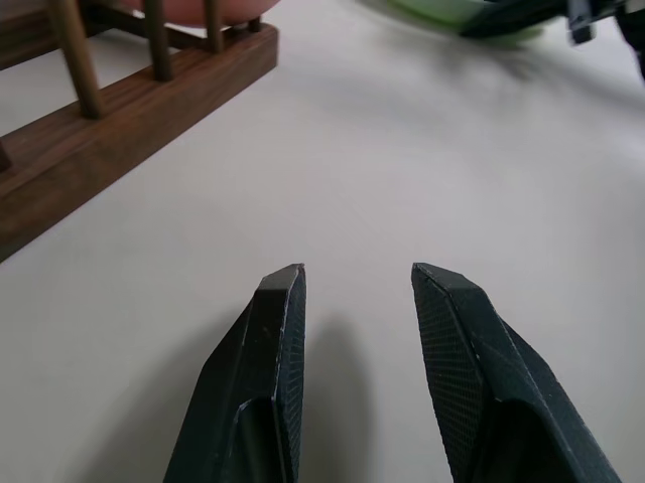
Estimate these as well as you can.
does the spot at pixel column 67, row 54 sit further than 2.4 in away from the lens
Yes.
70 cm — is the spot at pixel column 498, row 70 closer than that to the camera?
Yes.
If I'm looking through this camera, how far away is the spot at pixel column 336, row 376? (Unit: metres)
Around 0.107 m.
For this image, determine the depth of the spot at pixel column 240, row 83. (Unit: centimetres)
Around 20.7 cm.
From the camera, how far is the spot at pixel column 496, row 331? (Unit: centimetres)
Around 6.6 cm.
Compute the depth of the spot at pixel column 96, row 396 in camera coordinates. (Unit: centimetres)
Around 9.7 cm.
